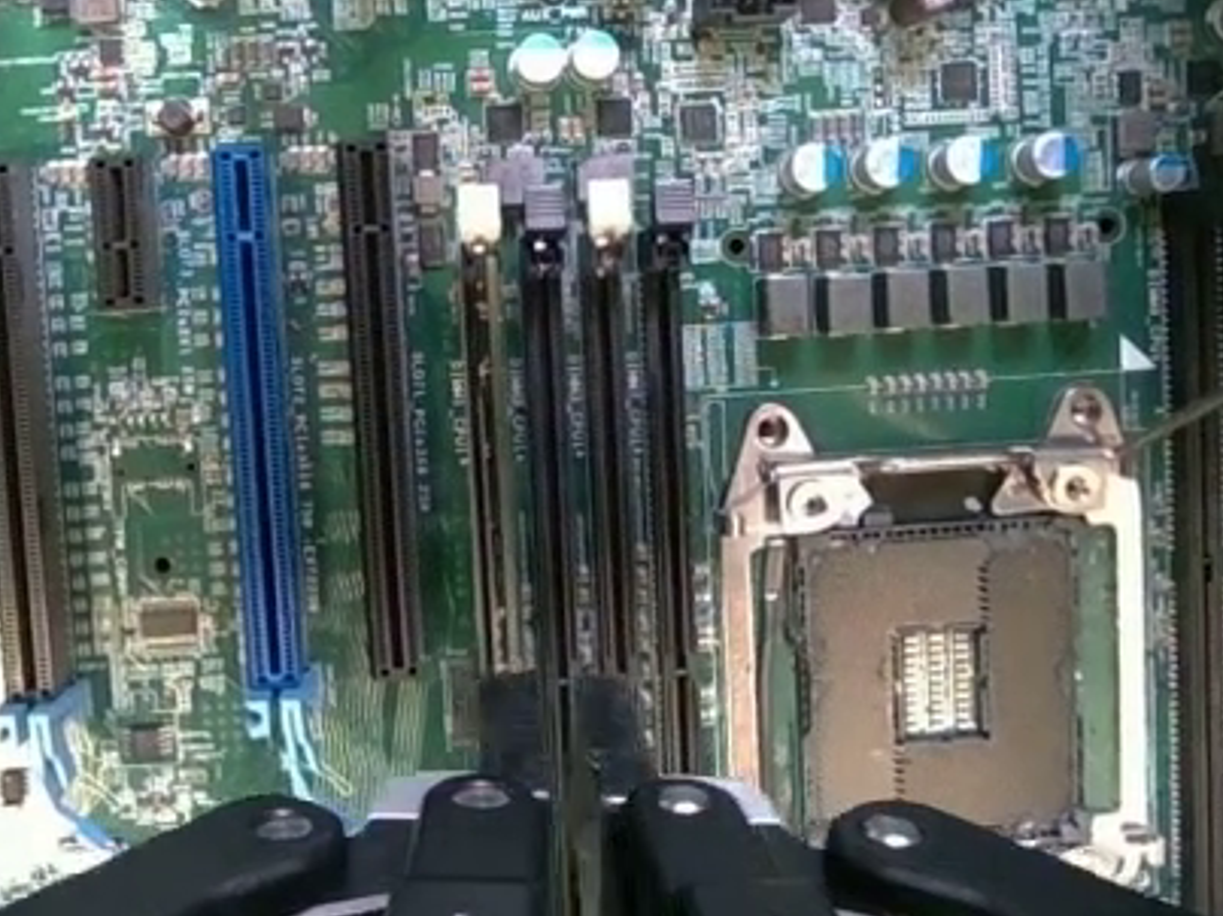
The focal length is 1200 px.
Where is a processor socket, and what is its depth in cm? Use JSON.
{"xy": [936, 653], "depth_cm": 21.3}
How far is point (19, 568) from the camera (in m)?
0.204
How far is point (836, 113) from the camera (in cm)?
20.9
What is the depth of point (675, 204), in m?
0.193
